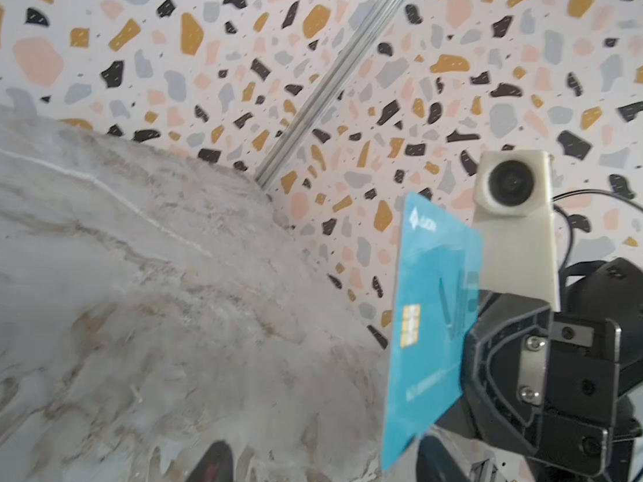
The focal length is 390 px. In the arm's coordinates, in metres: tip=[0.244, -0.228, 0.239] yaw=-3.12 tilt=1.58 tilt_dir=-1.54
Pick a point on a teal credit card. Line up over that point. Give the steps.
Teal credit card: pixel (418, 309)
Spot straight below the gripper: (320, 469)
Offset right in the image ~ -0.001 m
Offset up in the image ~ 0.016 m
Image right, in the arm's axes = (cos(yaw), sin(yaw)) = (cos(-3.12), sin(-3.12)) = (-1.000, -0.022)
Image up, in the arm's axes = (-sin(yaw), cos(yaw)) = (0.022, -1.000)
Move = offset right * image right + offset up * image up = -0.001 * (-1.000, -0.022) + 0.016 * (0.022, -1.000) = (0.001, -0.016) m
Target = tip + move = (0.244, -0.228) + (0.001, -0.016) = (0.245, -0.244) m
Length of the move = sqrt(0.001**2 + (-0.016)**2) = 0.016 m
Lined up to begin with (within 0.02 m)? 0.016 < 0.02, so yes
